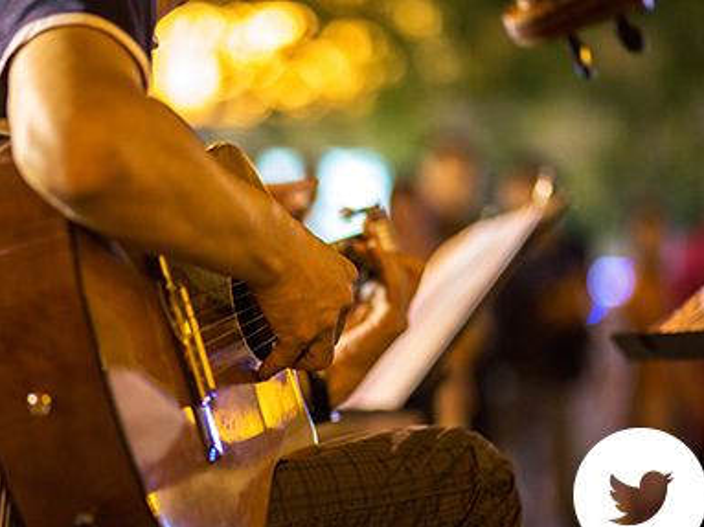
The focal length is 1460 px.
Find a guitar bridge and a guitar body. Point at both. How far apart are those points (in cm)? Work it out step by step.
Guitar bridge: pixel (193, 358), depth ~ 104.5 cm
Guitar body: pixel (116, 388), depth ~ 96.7 cm
Offset in the image plane ~ 4.8 cm
Depth offset = 104.5 - 96.7 = 7.8 cm
Distance = sqrt(offset in the image plane**2 + depth offset**2) = sqrt(4.8**2 + 7.8**2) = 9.2 cm
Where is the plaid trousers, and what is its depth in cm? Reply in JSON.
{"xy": [394, 518], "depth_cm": 123.7}
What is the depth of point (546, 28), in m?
1.469
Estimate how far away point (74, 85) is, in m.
0.926
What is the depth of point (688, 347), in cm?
127.9
